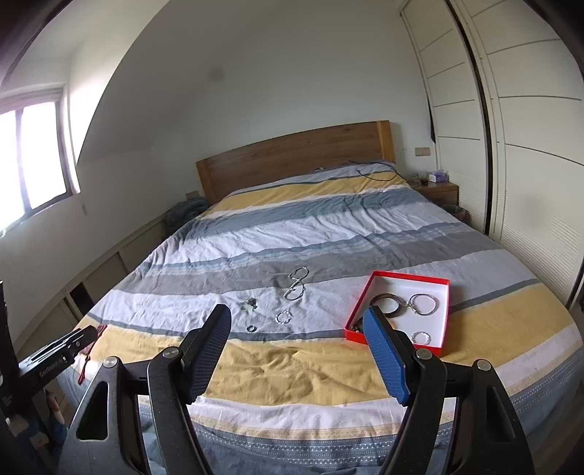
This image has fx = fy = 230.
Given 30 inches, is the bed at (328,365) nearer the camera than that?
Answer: Yep
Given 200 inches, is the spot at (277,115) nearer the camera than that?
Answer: Yep
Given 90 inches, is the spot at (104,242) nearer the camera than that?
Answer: Yep
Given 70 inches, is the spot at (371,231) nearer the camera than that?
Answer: Yep
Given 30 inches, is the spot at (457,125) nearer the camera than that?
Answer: Nope
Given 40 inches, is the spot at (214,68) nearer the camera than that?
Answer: Nope
